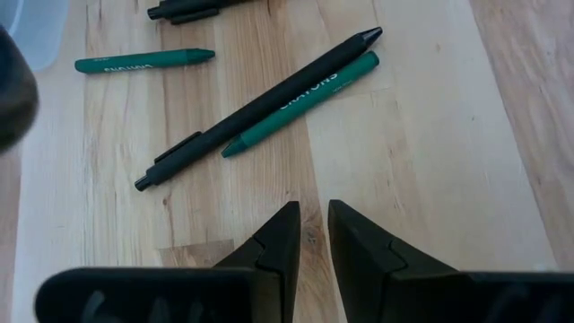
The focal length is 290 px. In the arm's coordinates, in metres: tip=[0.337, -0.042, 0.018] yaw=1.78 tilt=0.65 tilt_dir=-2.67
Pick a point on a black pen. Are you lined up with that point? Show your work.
Black pen: pixel (202, 143)
Going straight down, the gripper lands at: (322, 220)
Gap right in the picture ~ -0.057 m
Gap up in the picture ~ 0.039 m
Picture right, in the arm's axes = (cos(yaw), sin(yaw)) = (cos(1.78), sin(1.78)) = (-0.208, 0.978)
Picture up, in the arm's axes = (-sin(yaw), cos(yaw)) = (-0.978, -0.208)
Move = gap right * picture right + gap up * picture up = -0.057 * (-0.208, 0.978) + 0.039 * (-0.978, -0.208) = (-0.026, -0.064) m
Goal = tip + move = (0.337, -0.042) + (-0.026, -0.064) = (0.311, -0.106) m
Distance to move = sqrt((-0.026)**2 + (-0.064)**2) = 0.069 m
Lined up (within 0.02 m)? 0.069 >= 0.02, so no
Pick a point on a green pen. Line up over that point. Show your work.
Green pen: pixel (365, 63)
Going straight down, the gripper lands at: (322, 220)
Gap right in the picture ~ 0.024 m
Gap up in the picture ~ 0.071 m
Picture right, in the arm's axes = (cos(yaw), sin(yaw)) = (cos(1.78), sin(1.78)) = (-0.208, 0.978)
Picture up, in the arm's axes = (-sin(yaw), cos(yaw)) = (-0.978, -0.208)
Move = gap right * picture right + gap up * picture up = 0.024 * (-0.208, 0.978) + 0.071 * (-0.978, -0.208) = (-0.074, 0.009) m
Goal = tip + move = (0.337, -0.042) + (-0.074, 0.009) = (0.263, -0.033) m
Distance to move = sqrt((-0.074)**2 + 0.009**2) = 0.075 m
Lined up to begin with (within 0.02 m)? 0.075 >= 0.02, so no
